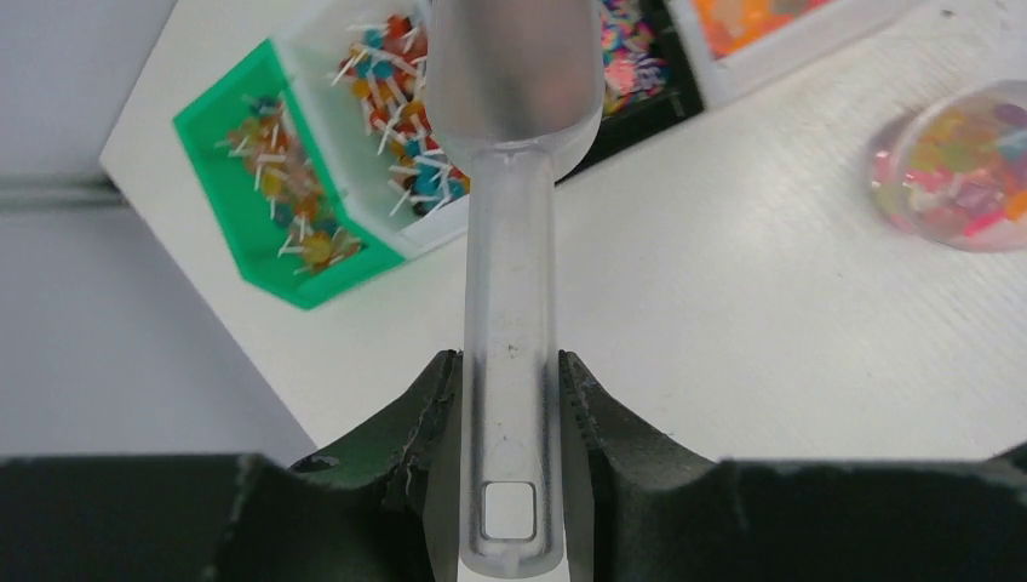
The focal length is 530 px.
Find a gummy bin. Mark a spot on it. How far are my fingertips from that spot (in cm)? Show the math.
Where the fingertips would meet: pixel (516, 361), depth ~ 14.9 cm
Gummy bin: pixel (216, 114), depth ~ 41.4 cm
Forward = object depth - fingertip depth = 41.4 - 14.9 = 26.5 cm
Right of the fingertips ~ -24.2 cm
Down from the fingertips ~ -16.3 cm
Straight-line distance = sqrt(forward**2 + right**2 + down**2) = sqrt(26.5**2 + (-24.2)**2 + (-16.3)**2) = 39.4 cm
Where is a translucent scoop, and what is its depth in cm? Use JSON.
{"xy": [515, 53], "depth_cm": 14.7}
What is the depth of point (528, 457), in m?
0.126
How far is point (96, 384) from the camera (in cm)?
47.8
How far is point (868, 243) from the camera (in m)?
0.330
